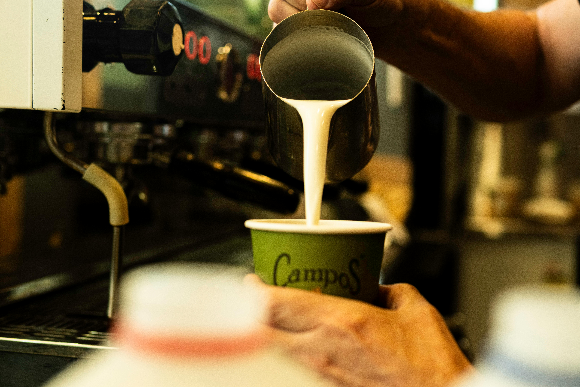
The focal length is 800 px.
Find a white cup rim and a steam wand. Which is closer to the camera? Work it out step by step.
White cup rim: at (320, 227), depth ~ 45.3 cm
Steam wand: at (110, 195), depth ~ 58.9 cm
Depths: 45.3 < 58.9
Closer to the camera: white cup rim
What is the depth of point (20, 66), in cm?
52.8
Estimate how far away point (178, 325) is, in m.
0.34
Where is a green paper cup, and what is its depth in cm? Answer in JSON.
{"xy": [321, 255], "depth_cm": 45.8}
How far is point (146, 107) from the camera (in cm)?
63.4
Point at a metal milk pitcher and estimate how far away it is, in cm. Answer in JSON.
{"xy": [321, 79], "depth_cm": 58.6}
